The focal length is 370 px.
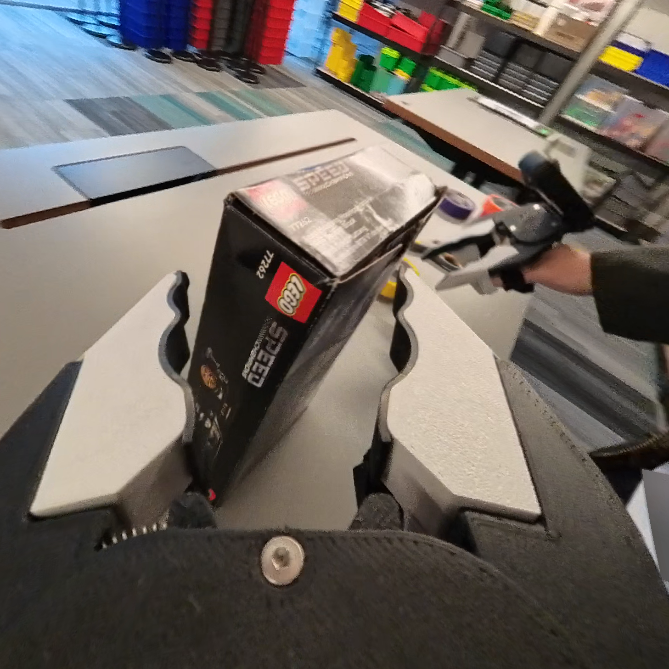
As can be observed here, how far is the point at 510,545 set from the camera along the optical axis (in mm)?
62

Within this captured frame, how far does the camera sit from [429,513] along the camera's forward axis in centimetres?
7.1

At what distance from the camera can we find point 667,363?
7.729ft

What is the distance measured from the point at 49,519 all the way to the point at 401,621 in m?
0.054

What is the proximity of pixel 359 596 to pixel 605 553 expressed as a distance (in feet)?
0.125

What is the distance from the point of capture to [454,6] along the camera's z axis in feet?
11.393

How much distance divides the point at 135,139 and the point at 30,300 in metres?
0.432

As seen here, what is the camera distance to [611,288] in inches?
18.36

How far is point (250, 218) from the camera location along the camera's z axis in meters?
0.145

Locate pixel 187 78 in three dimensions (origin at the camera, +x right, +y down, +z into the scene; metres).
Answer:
(-1.286, -2.230, 2.887)

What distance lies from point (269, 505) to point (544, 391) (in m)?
1.850

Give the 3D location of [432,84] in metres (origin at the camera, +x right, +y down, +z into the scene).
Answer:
(1.035, -2.738, 3.931)

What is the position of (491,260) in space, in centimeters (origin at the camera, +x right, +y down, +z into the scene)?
(18.8, -9.5, 47.4)

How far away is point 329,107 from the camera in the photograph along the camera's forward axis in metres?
3.678

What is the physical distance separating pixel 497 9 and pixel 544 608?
4.775 metres

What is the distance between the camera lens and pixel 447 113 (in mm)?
1554

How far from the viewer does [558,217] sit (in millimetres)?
464
